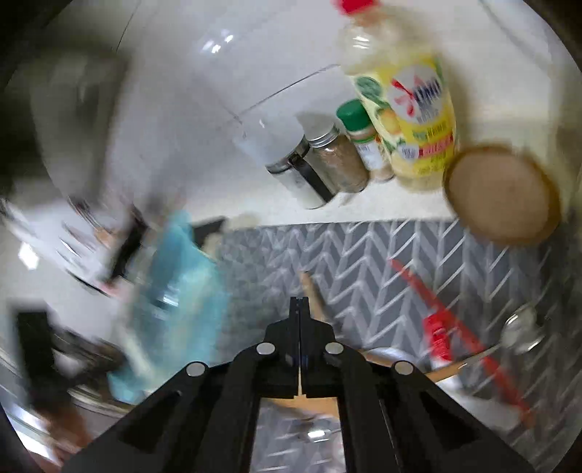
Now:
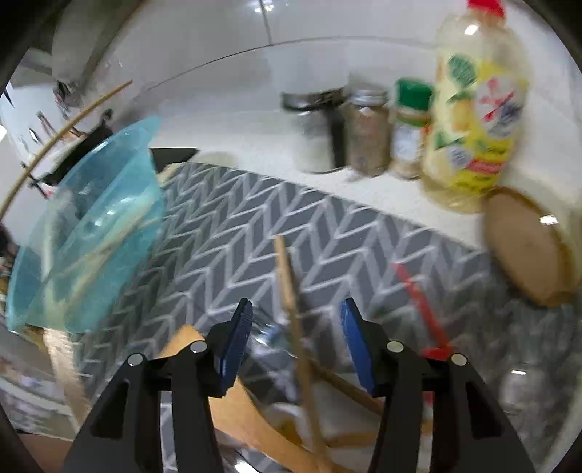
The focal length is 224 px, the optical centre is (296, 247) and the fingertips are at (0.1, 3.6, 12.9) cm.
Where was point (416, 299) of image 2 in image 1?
[412, 281]
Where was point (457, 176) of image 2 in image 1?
[416, 167]
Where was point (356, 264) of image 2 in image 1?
[362, 270]
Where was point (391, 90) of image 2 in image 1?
[337, 120]
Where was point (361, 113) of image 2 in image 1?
[325, 151]
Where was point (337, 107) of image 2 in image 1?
[305, 158]
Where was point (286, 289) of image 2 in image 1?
[317, 305]
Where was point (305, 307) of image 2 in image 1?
[333, 314]
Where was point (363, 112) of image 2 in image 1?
[327, 149]
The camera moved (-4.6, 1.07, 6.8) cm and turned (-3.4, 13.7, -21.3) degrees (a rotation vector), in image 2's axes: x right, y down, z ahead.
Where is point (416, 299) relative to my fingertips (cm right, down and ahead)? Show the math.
Same point in image 1: (412, 281)
Lens distortion: large, but it mostly cancels out here
With the camera's turn undone = (412, 281) rotated by (3.4, -13.7, 21.3) degrees = (335, 292)
Parallax in x = 335 − 416 = -81 px
Pixels from centre = 335 − 296 = 39 px
Depth = (focal length × move right − pixels from centre × move ahead) ÷ parallax = (224 × (-4.6) − 39 × 6.8) ÷ (-81) = (-1030.4 − 265.2) ÷ (-81) = -1295.6 ÷ (-81) = 16.0 cm
Right of the camera ≈ 9.8 cm
Down from the camera ≈ 4.3 cm
Offset = (right, down, depth) − fingertips = (9.8, 4.3, 16.0) − (0.1, 3.6, 12.9) = (9.7, 0.7, 3.1) cm
Would closing now pinch that exact spot? no
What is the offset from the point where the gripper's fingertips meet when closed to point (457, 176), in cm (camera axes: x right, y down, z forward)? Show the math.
Same point in image 1: (416, 167)
Lens distortion: too large to triangulate
Estimated depth ≈ 16.4 cm
Right of the camera ≈ 15.3 cm
Down from the camera ≈ -6.7 cm
Offset = (right, down, depth) − fingertips = (15.3, -6.7, 16.4) − (0.1, 3.6, 12.9) = (15.2, -10.3, 3.5) cm
Would closing now pinch that exact spot? no
